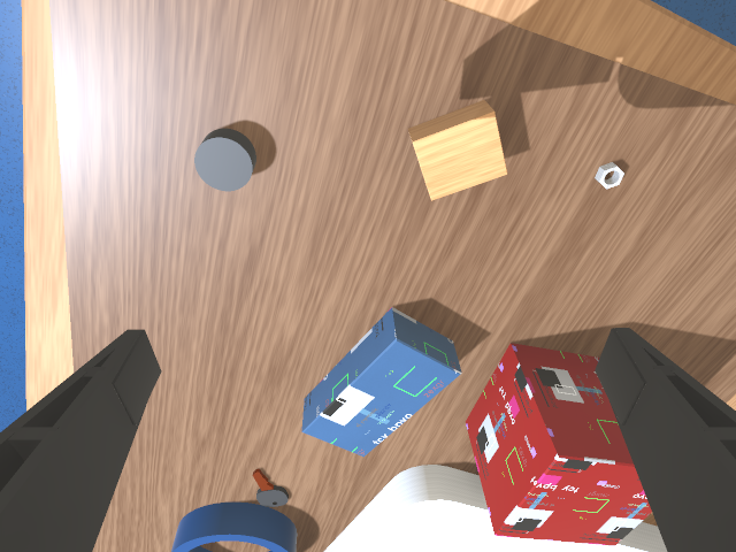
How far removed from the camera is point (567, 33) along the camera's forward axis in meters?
0.183

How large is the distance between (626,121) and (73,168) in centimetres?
23.7

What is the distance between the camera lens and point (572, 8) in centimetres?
17.8

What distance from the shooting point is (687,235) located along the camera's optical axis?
9.36 inches

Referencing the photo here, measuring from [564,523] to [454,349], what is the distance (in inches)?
4.16

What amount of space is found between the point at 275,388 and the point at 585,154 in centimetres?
21.0

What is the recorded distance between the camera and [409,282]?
0.809 ft

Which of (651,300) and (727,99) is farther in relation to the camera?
(651,300)

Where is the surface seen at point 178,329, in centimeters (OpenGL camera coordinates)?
(-10.3, -2.9, -25.8)

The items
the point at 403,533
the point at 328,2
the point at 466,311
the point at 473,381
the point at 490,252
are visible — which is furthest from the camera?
the point at 403,533

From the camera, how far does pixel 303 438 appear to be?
1.042 feet

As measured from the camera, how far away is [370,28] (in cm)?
17.8

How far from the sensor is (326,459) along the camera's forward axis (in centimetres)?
33.2

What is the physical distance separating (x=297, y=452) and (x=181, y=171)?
0.681ft

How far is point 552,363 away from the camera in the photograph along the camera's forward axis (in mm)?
268

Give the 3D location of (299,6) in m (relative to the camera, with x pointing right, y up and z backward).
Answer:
(-0.025, 0.098, -0.172)

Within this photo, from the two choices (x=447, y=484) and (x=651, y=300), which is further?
(x=447, y=484)
